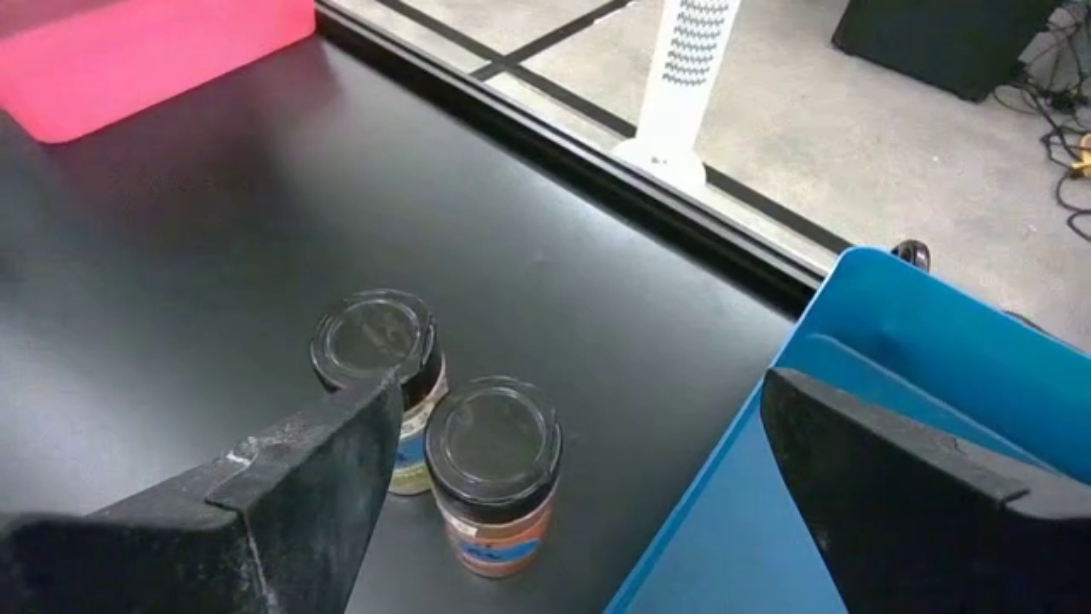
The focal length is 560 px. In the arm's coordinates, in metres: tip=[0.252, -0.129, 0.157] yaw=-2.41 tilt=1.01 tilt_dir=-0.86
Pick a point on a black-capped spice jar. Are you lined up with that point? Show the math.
Black-capped spice jar: pixel (495, 427)
Where the gripper would land if lowered vertically: (554, 579)
Gap right in the picture ≈ -0.023 m
Gap up in the picture ≈ 0.025 m
Picture right, in the arm's axes = (cos(yaw), sin(yaw)) = (cos(-2.41), sin(-2.41)) = (-0.744, -0.668)
Picture up, in the arm's axes = (-sin(yaw), cos(yaw)) = (0.668, -0.744)
Move = gap right * picture right + gap up * picture up = -0.023 * (-0.744, -0.668) + 0.025 * (0.668, -0.744) = (0.034, -0.003) m
Goal = tip + move = (0.252, -0.129) + (0.034, -0.003) = (0.286, -0.132) m
Length of the move = sqrt(0.034^2 + (-0.003)^2) = 0.034 m
Lined up (within 0.02 m)? 0.034 >= 0.02, so no
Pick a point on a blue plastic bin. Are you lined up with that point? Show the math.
Blue plastic bin: pixel (895, 338)
Where the gripper would land if lowered vertically: (554, 579)
Gap right in the picture ≈ 0.191 m
Gap up in the picture ≈ 0.118 m
Picture right, in the arm's axes = (cos(yaw), sin(yaw)) = (cos(-2.41), sin(-2.41)) = (-0.744, -0.668)
Picture up, in the arm's axes = (-sin(yaw), cos(yaw)) = (0.668, -0.744)
Move = gap right * picture right + gap up * picture up = 0.191 * (-0.744, -0.668) + 0.118 * (0.668, -0.744) = (-0.063, -0.215) m
Goal = tip + move = (0.252, -0.129) + (-0.063, -0.215) = (0.189, -0.344) m
Length of the move = sqrt((-0.063)^2 + (-0.215)^2) = 0.224 m
Lined up (within 0.02 m)? 0.224 >= 0.02, so no
